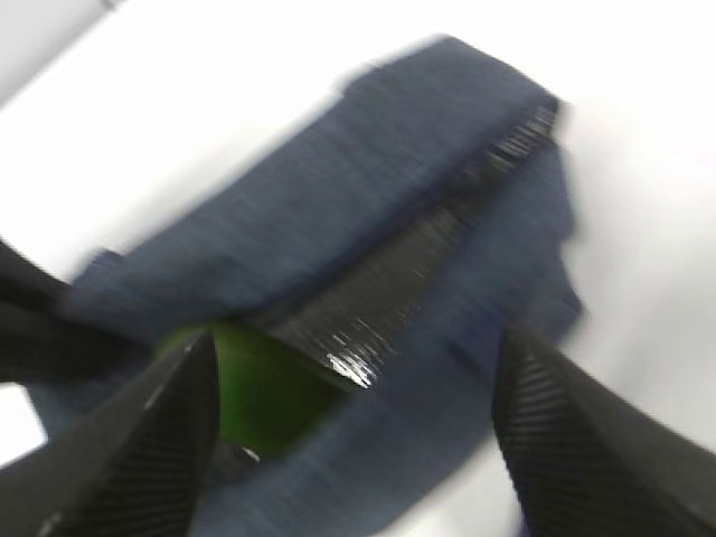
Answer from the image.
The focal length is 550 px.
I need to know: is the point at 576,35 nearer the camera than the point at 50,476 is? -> No.
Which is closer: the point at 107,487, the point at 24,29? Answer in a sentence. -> For the point at 107,487 versus the point at 24,29, closer to the camera is the point at 107,487.
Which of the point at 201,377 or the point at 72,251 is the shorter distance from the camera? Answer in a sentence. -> In the comparison between the point at 201,377 and the point at 72,251, the closer to the camera is the point at 201,377.
